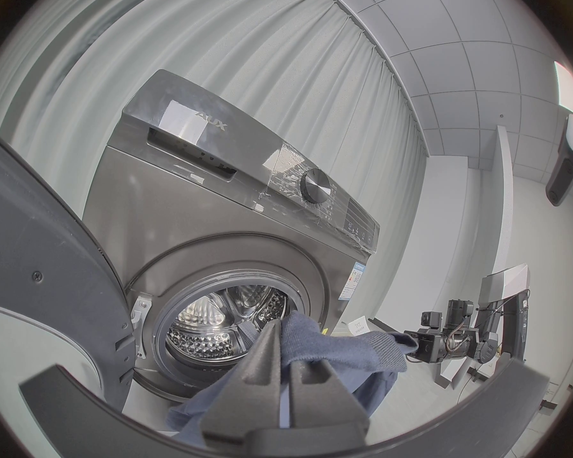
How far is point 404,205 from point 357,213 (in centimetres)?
197.0

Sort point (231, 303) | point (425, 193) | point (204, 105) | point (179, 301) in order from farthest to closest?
1. point (425, 193)
2. point (231, 303)
3. point (179, 301)
4. point (204, 105)

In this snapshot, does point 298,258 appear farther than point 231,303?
No

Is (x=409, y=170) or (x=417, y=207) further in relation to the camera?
(x=417, y=207)

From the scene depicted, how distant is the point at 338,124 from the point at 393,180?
3.150ft

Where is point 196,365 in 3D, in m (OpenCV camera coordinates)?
(-0.218, 0.333, 0.294)

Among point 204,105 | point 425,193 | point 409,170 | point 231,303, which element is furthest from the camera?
point 425,193

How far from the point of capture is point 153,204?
0.166m

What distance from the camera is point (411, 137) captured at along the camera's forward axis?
1.734m

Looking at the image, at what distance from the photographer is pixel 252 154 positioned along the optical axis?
0.213 m

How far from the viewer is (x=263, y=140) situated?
22.2 cm

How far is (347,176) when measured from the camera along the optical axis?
1143mm

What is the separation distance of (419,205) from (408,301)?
142.0 cm

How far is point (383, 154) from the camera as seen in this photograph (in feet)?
4.484

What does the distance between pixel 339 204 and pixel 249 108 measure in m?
0.716

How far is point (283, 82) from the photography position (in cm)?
75.8

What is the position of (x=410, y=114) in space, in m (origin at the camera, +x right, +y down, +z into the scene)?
(1.702, -1.578, 1.667)

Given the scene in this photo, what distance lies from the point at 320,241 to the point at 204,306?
0.480m

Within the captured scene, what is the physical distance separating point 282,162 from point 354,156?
1.135 meters

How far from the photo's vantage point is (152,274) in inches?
7.24

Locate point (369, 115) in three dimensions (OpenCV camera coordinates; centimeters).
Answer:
(71.5, -97.5, 117.4)

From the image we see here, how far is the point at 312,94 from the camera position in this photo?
86.8 centimetres

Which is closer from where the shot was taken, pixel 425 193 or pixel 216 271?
pixel 216 271
